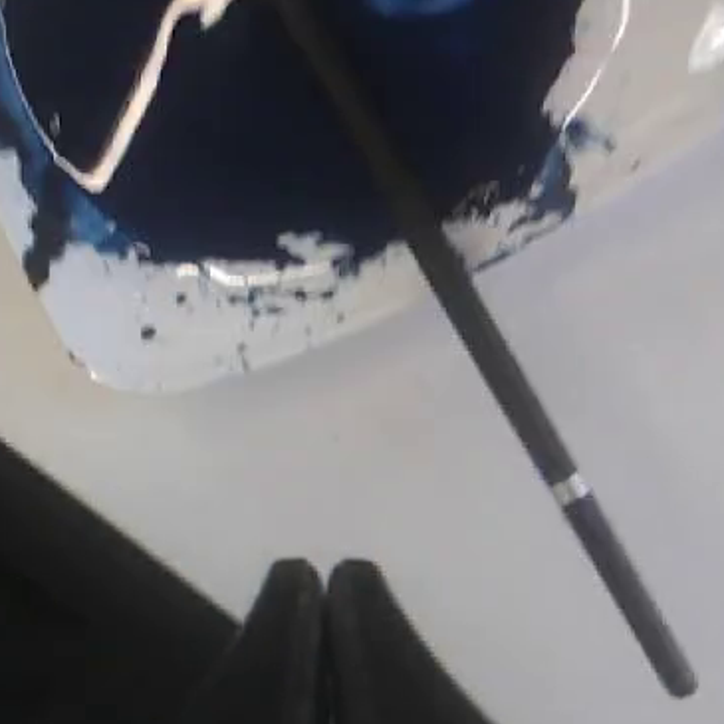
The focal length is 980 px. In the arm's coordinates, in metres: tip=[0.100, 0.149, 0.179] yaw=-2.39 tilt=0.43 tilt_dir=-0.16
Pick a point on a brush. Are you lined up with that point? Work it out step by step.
Brush: at (506, 389)
Spot straight below the gripper: (459, 479)
Error right in the picture ≈ 0.013 m
Error up in the picture ≈ 0.027 m
Picture right, in the arm's axes = (cos(yaw), sin(yaw)) = (cos(-2.39), sin(-2.39)) = (-0.731, -0.683)
Picture up, in the arm's axes = (-sin(yaw), cos(yaw)) = (0.683, -0.731)
Move = error right × picture right + error up × picture up = 0.013 × (-0.731, -0.683) + 0.027 × (0.683, -0.731) = (0.009, -0.029) m
Target = tip + move = (0.100, 0.149) + (0.009, -0.029) = (0.109, 0.120) m
Distance to move = √(0.009² + (-0.029)²) = 0.030 m
Lined up (within 0.02 m)? 0.030 ≥ 0.02, so no
